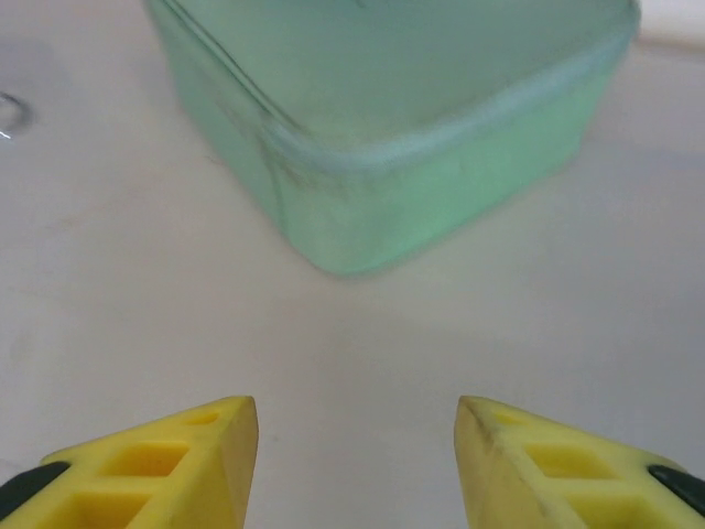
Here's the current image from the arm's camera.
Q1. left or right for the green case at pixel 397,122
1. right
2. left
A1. 1

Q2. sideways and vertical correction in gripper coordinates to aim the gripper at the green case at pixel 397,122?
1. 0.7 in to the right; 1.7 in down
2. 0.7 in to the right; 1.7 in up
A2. 2

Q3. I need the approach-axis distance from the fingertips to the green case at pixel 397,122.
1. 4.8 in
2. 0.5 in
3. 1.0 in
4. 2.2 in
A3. 1

